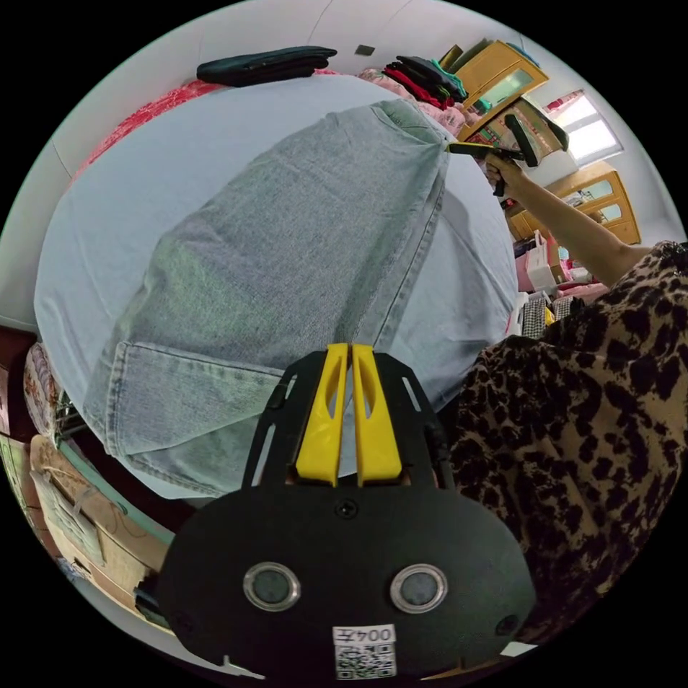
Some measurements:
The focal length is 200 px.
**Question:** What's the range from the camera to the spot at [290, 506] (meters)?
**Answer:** 0.044

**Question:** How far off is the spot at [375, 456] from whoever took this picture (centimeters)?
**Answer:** 6.4

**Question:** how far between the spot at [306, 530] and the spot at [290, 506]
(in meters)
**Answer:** 0.008

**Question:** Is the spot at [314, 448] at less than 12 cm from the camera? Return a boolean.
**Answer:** true

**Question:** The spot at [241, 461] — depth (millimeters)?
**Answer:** 179

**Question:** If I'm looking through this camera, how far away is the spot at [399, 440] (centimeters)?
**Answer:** 6.9

